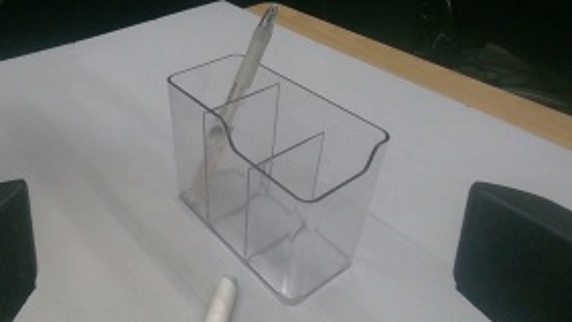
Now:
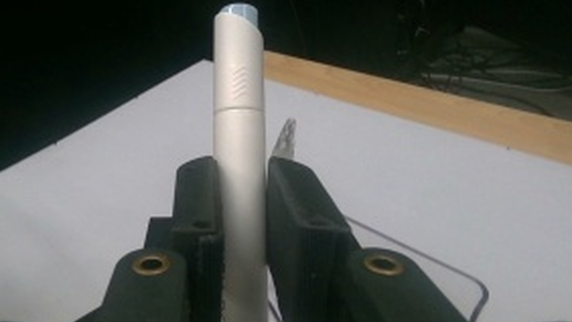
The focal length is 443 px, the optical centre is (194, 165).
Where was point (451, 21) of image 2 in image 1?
[474, 33]
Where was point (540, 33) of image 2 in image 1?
[556, 59]
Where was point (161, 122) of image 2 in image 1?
[172, 41]
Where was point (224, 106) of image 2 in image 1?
moved
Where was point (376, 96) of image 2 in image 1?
[370, 55]
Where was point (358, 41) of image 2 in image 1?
[377, 32]
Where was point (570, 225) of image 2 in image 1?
[497, 166]
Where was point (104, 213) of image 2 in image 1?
[106, 99]
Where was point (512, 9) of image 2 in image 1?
[534, 30]
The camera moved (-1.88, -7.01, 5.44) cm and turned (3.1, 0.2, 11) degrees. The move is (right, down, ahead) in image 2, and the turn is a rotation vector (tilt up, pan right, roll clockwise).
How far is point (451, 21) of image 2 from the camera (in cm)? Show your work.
In image 1: (474, 33)
Lens distortion: small
Without the rotation = (474, 33) rotated by (-3.1, -0.2, -11) degrees = (440, 9)
Disparity in y = 9 - 21 = -12 px
Pixels from centre = 9 - 165 = -156 px
Depth = (focal length * move down - pixels from centre * move ahead) / disparity = (443 * (-7.01) - (-156) * 5.44) / (-12) = (-3105.43 - (-848.64)) / (-12) = -2256.79 / (-12) = 188.1 cm
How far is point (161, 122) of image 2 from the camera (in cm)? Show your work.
In image 1: (172, 41)
Lens distortion: small
Without the rotation = (172, 41) rotated by (-3.1, -0.2, -11) degrees = (150, 73)
Disparity in y = 73 - 122 = -49 px
Pixels from centre = 73 - 165 = -92 px
Depth = (focal length * move down - pixels from centre * move ahead) / disparity = (443 * (-7.01) - (-92) * 5.44) / (-49) = (-3105.43 - (-500.48)) / (-49) = -2604.95 / (-49) = 53.2 cm
